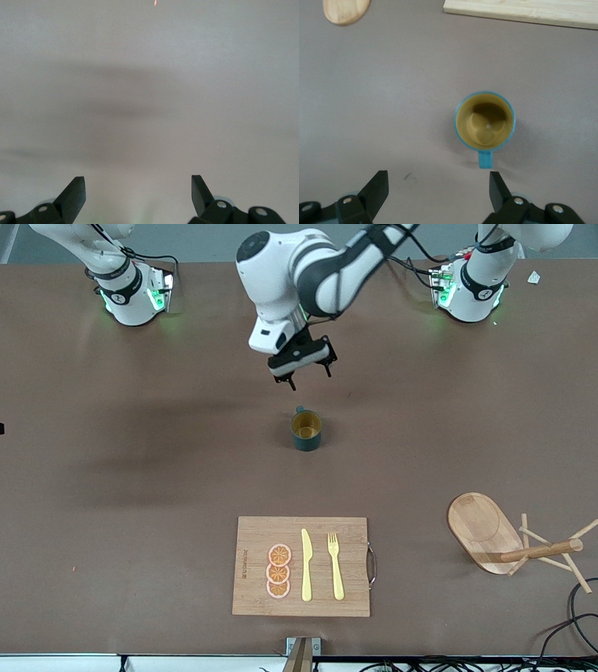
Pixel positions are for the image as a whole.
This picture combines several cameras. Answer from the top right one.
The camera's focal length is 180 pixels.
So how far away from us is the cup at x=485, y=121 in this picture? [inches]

12.9 in

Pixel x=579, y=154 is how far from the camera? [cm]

29.5 cm

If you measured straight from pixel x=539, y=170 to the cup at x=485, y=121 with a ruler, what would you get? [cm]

12.3 cm

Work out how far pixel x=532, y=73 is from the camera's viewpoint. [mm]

335 mm

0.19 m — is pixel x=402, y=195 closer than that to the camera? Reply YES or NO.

NO

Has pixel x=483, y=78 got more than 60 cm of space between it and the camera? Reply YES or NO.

NO

